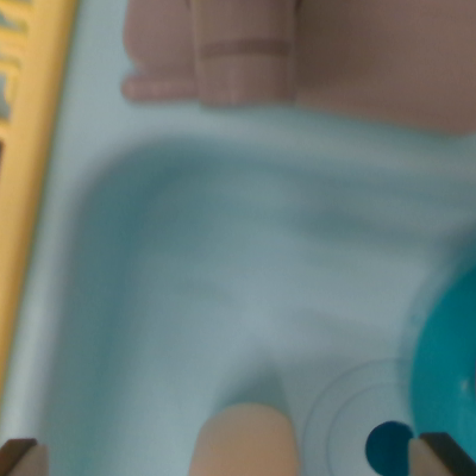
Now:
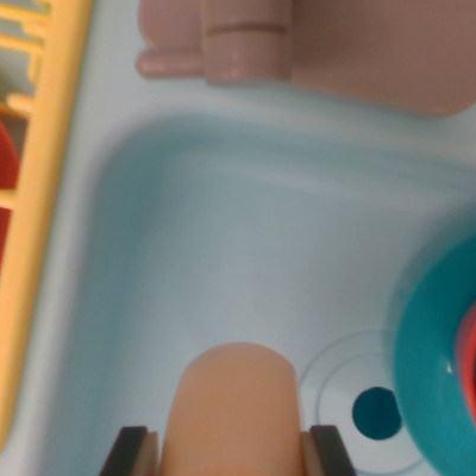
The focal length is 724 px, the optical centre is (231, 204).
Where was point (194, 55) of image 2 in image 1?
[186, 79]
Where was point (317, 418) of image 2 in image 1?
[327, 458]
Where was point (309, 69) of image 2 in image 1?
[314, 88]
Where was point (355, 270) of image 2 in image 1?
[364, 296]
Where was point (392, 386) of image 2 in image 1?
[408, 420]
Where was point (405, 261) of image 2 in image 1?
[417, 285]
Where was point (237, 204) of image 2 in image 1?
[235, 228]
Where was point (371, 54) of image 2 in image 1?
[382, 69]
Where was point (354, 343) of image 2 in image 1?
[365, 374]
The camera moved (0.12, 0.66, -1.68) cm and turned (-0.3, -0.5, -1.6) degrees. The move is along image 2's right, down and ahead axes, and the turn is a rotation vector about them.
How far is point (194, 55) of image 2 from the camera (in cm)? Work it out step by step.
In image 1: (186, 79)
Lens distortion: small
Without the rotation = (186, 79) rotated by (0.3, 0.5, 1.6) degrees = (196, 74)
Parallax in y = 74 - 55 = 19 px
Pixels from centre = 74 - 204 = -130 px
Depth = (focal length · move down - pixels from centre · move ahead) / parallax = (724 · 0.66 - (-130) · (-1.68)) / 19 = (477.84 - 218.4) / 19 = 259.44 / 19 = 13.7 cm
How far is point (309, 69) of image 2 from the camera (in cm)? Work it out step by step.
In image 1: (314, 88)
Lens distortion: small
Without the rotation = (314, 88) rotated by (0.3, 0.5, 1.6) degrees = (324, 86)
Parallax in y = 86 - 69 = 17 px
Pixels from centre = 86 - 204 = -118 px
Depth = (focal length · move down - pixels from centre · move ahead) / parallax = (724 · 0.66 - (-118) · (-1.68)) / 17 = (477.84 - 198.24) / 17 = 279.6 / 17 = 16.4 cm
